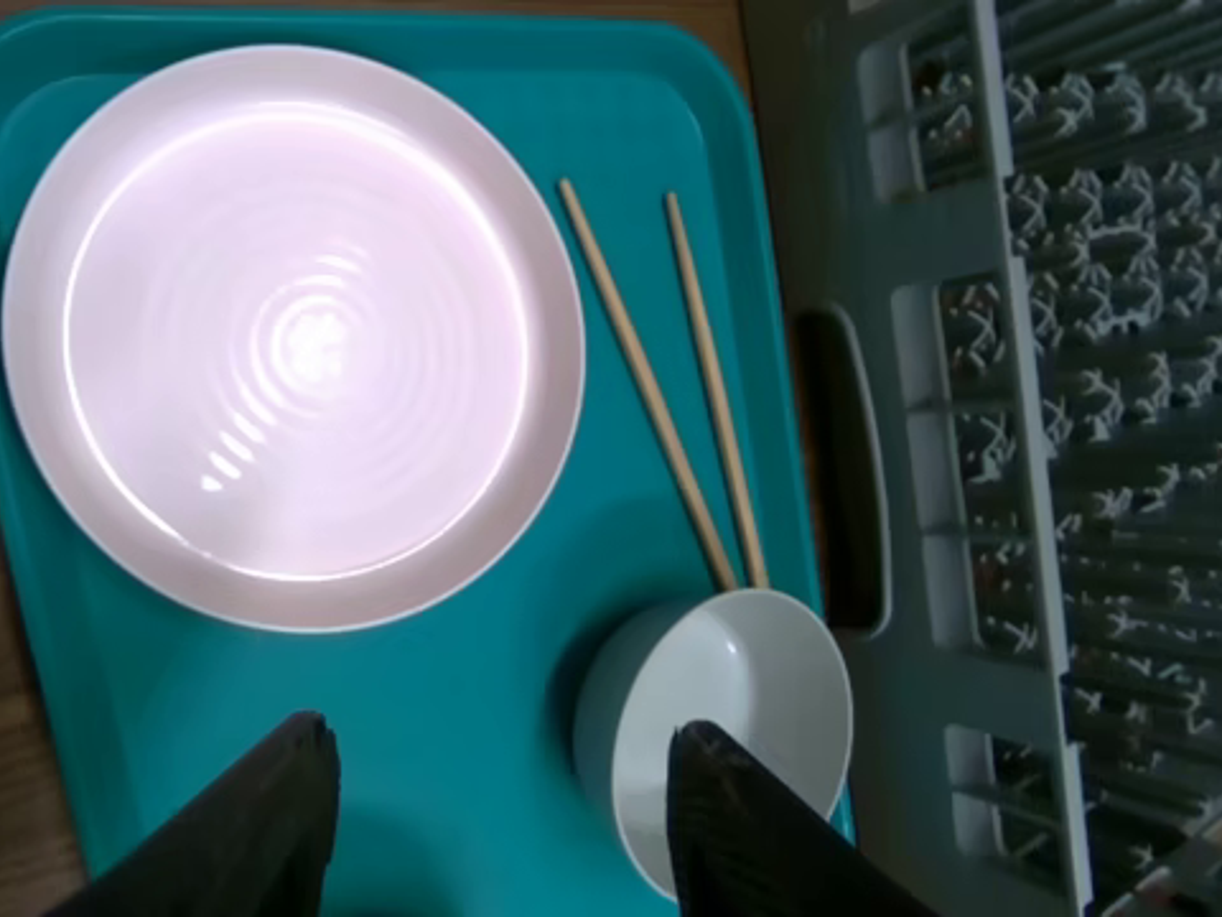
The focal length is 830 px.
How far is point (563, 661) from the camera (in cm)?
32.9
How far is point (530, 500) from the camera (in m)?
0.301
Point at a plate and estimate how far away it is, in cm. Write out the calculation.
Location: (291, 314)
Edges: (81, 127), (502, 548)
Size in pixels = sqrt((502 - 81)^2 + (548 - 127)^2) = 595 px
True size ≈ 18.5 cm
Depth = focal length * true size / size in pixels = 830 * 18.5 / 595 = 25.8 cm
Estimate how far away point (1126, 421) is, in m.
0.487
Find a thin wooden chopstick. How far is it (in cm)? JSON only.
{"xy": [568, 194], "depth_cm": 32.8}
